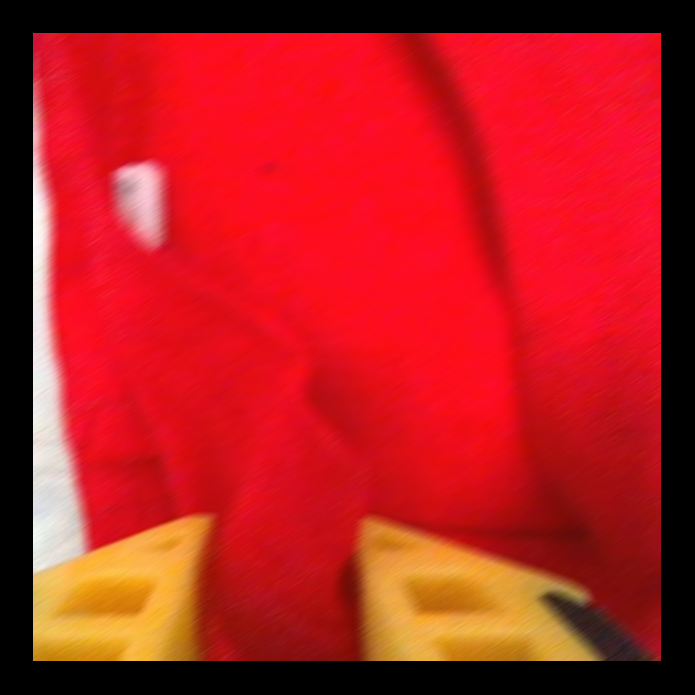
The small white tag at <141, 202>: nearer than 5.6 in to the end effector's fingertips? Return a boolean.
True
